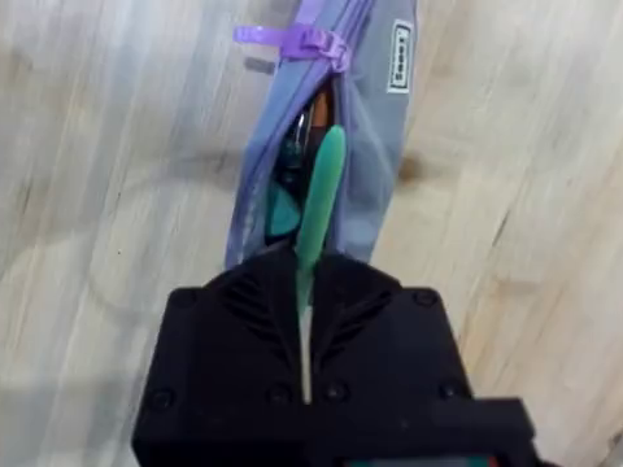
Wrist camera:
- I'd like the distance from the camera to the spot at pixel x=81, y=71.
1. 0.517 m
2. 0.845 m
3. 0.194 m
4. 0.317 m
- 4
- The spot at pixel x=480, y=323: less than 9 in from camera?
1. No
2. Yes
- 1
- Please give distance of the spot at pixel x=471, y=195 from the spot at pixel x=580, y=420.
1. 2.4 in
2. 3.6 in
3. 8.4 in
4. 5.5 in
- 3
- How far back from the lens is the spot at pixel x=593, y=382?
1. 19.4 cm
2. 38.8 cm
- 2
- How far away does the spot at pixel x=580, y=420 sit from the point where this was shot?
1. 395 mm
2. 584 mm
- 1
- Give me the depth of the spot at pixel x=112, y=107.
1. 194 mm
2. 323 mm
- 2
